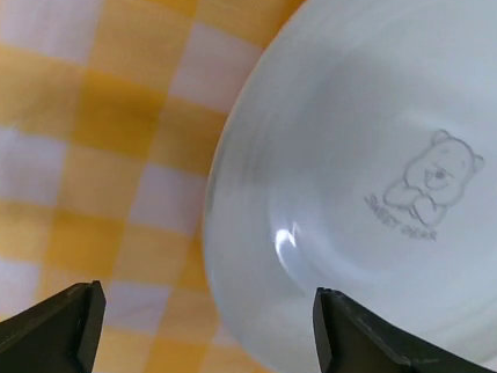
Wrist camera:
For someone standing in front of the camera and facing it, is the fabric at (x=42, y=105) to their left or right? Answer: Right
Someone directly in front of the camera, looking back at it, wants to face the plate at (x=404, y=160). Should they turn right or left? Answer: Left
